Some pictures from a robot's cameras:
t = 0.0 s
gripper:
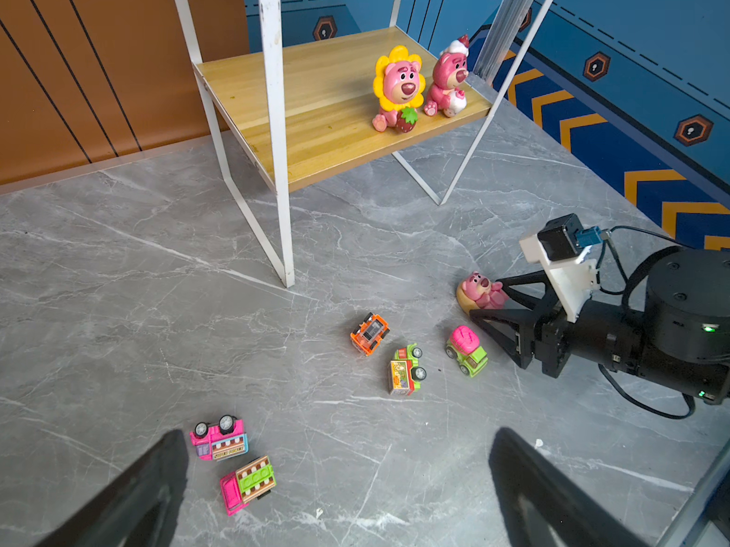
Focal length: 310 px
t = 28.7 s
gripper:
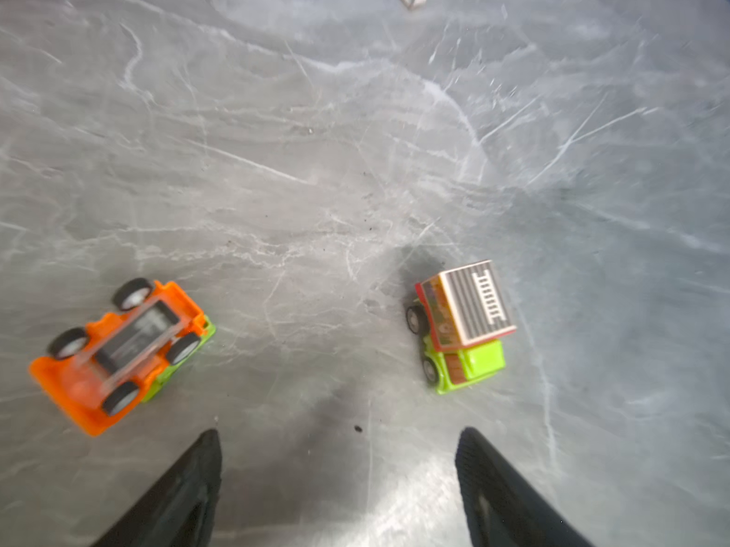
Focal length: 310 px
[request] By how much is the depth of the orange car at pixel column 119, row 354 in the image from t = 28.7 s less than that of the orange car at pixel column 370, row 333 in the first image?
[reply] 0.26 m
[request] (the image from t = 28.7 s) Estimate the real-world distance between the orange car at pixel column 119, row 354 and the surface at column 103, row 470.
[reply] 0.05 m
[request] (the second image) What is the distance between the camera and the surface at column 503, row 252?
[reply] 0.19 m
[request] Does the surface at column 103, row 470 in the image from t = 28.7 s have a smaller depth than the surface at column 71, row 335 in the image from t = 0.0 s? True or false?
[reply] true
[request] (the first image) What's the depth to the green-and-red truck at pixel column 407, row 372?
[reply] 0.35 m
